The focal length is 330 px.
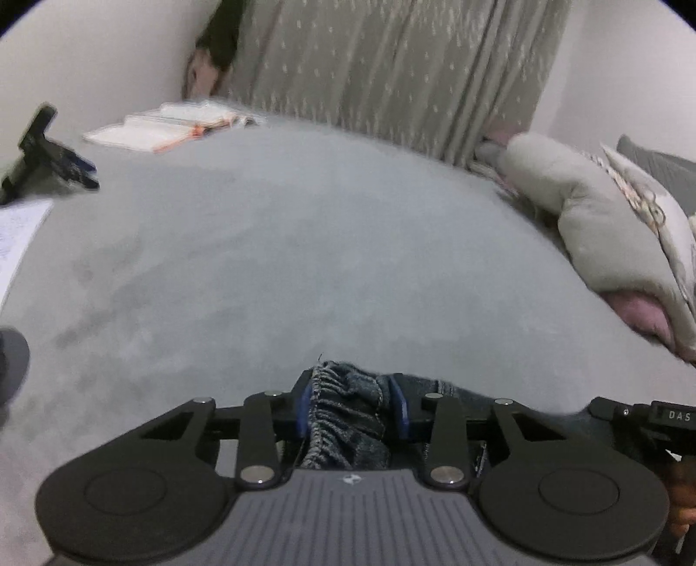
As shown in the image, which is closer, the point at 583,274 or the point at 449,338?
the point at 449,338

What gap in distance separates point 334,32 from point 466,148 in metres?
1.282

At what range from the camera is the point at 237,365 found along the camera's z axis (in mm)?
214

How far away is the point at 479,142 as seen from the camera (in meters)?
2.086

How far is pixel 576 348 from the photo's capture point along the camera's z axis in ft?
1.242

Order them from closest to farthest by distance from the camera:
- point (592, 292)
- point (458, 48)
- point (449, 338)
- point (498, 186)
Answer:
point (449, 338)
point (592, 292)
point (498, 186)
point (458, 48)

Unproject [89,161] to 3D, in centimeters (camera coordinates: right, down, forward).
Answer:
(-52.1, -28.1, 44.3)

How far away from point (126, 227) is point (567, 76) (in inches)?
116.80

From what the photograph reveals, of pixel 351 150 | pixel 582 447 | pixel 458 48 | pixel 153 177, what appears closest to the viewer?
pixel 582 447

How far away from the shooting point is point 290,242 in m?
0.372

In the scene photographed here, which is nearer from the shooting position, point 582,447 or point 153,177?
point 582,447

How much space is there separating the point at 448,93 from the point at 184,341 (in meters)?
2.386

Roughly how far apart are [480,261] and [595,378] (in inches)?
10.38

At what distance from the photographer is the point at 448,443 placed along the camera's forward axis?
7.2cm

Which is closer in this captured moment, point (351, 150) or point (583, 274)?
point (583, 274)

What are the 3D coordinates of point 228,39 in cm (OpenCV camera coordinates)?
(-79.9, -171.6, 148.4)

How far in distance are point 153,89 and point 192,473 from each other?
219.7 centimetres

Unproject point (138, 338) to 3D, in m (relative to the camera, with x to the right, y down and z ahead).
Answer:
(-0.156, 0.026, 0.202)

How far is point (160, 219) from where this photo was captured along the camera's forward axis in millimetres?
337

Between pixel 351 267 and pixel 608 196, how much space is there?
2.494 ft

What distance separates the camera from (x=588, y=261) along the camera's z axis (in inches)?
25.03

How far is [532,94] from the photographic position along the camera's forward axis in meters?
1.840

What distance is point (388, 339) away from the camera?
284 millimetres
